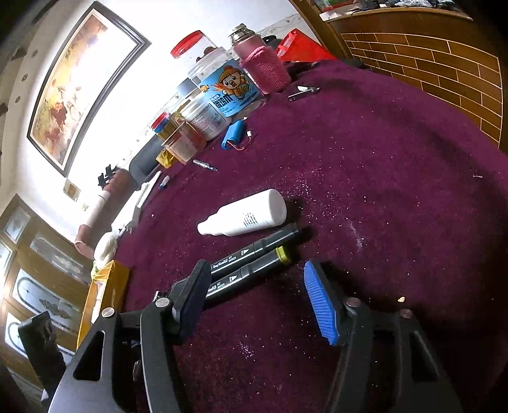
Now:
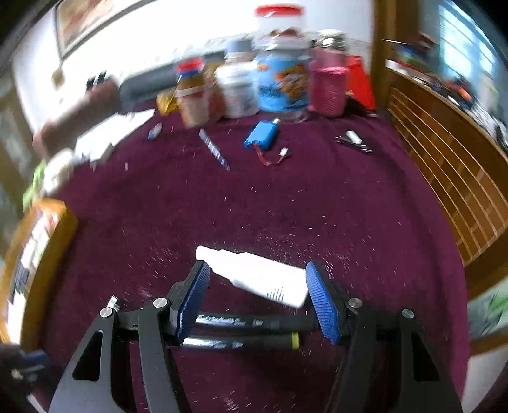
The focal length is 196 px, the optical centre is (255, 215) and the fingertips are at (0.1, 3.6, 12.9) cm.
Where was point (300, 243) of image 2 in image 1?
[275, 181]
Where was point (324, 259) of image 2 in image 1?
[297, 181]
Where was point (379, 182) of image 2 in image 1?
[333, 103]
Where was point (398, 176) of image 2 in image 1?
[350, 88]
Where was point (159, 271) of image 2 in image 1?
[184, 261]
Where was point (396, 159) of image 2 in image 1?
[343, 77]
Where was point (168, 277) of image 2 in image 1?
[189, 261]
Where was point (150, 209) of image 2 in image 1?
[172, 229]
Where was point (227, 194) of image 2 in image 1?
[218, 186]
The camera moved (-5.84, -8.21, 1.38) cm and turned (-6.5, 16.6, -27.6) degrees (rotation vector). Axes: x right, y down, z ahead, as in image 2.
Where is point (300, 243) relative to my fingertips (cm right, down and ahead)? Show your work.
In image 1: (275, 181)
Lens distortion: small
Corrected for the turn = (275, 181) rotated by (6.5, -16.6, 27.6) degrees = (239, 158)
Disparity in y = 158 − 243 = -85 px
Pixels from centre = 158 − 215 = -57 px
Depth = (focal length × move down − pixels from centre × move ahead) ÷ disparity = (196 × (-8.21) − (-57) × 1.38) ÷ (-85) = (-1609.16 − (-78.66)) ÷ (-85) = -1530.5 ÷ (-85) = 18.0 cm
Right of the camera ≈ 4.3 cm
Down from the camera ≈ 2.7 cm
Offset = (right, down, depth) − fingertips = (4.3, 2.7, 18.0) − (0.1, 3.6, 12.9) = (4.2, -0.9, 5.1) cm
Between the fingers? no
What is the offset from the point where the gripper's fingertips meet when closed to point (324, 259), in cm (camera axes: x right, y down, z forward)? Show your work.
In image 1: (297, 181)
Lens distortion: small
Corrected for the turn = (297, 181) rotated by (6.5, -16.6, 27.6) degrees = (258, 170)
Disparity in y = 170 − 259 = -89 px
Pixels from centre = 170 − 215 = -45 px
Depth = (focal length × move down − pixels from centre × move ahead) ÷ disparity = (196 × (-8.21) − (-45) × 1.38) ÷ (-89) = (-1609.16 − (-62.1)) ÷ (-89) = -1547.06 ÷ (-89) = 17.4 cm
Right of the camera ≈ 6.5 cm
Down from the camera ≈ 4.2 cm
Offset = (right, down, depth) − fingertips = (6.5, 4.2, 17.4) − (0.1, 3.6, 12.9) = (6.4, 0.6, 4.5) cm
Between the fingers? no
